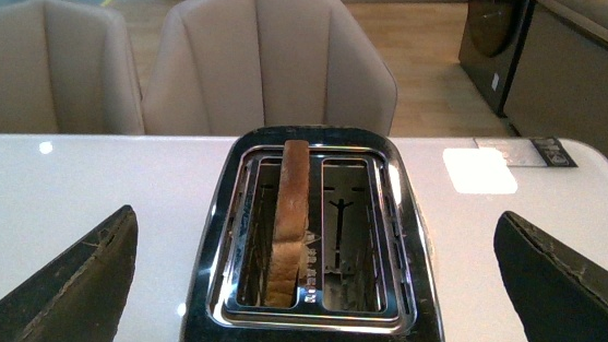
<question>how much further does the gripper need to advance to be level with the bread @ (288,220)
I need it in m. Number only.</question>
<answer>0.131</answer>
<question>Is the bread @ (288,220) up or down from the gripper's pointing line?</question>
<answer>down</answer>
